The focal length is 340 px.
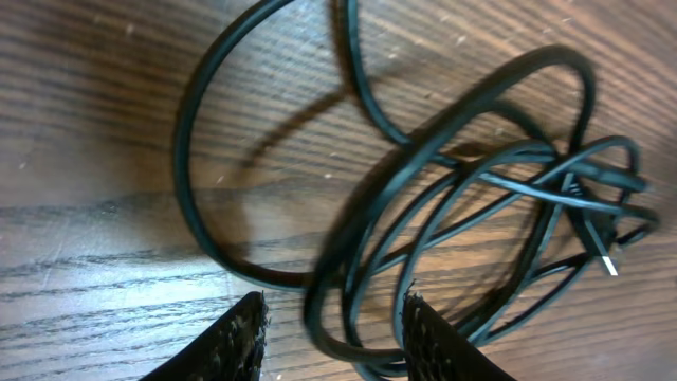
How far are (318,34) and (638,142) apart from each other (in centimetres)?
16.6

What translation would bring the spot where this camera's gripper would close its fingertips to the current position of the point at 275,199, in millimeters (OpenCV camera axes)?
(-19, -31, 11)

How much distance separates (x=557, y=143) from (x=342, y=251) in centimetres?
10.2

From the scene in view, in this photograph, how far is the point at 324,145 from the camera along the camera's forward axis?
4.17 inches

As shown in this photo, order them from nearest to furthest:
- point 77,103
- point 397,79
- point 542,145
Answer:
point 77,103 → point 397,79 → point 542,145

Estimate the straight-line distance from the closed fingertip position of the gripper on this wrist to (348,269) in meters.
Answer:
0.028

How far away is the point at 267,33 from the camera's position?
0.089m

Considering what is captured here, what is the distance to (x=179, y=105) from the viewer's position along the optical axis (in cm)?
8.8

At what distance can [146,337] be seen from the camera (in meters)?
0.107

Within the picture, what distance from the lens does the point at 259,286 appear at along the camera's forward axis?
116 mm

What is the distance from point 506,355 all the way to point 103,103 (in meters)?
0.215

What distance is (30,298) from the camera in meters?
0.091

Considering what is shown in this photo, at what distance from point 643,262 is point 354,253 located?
0.203m

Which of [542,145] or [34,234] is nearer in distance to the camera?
[34,234]

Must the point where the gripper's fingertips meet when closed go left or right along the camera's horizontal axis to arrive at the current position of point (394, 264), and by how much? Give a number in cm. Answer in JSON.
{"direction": "right", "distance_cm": 2.2}

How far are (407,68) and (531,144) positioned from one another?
0.193 ft

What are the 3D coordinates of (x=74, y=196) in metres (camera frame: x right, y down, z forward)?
(-0.067, 0.001, 0.086)

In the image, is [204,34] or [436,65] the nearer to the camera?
[204,34]

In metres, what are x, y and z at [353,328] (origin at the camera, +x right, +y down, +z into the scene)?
(0.005, 0.052, 0.131)

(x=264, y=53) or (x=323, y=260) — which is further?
(x=323, y=260)

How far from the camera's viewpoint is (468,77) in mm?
116

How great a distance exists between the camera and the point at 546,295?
0.595 ft

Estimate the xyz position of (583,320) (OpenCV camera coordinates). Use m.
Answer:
(0.148, 0.078, 0.207)

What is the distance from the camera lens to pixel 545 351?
0.669 feet

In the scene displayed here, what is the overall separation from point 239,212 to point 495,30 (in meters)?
0.102

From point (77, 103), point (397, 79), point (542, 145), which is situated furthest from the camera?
point (542, 145)

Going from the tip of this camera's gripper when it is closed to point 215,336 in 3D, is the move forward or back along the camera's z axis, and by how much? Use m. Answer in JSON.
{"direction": "back", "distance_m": 0.028}
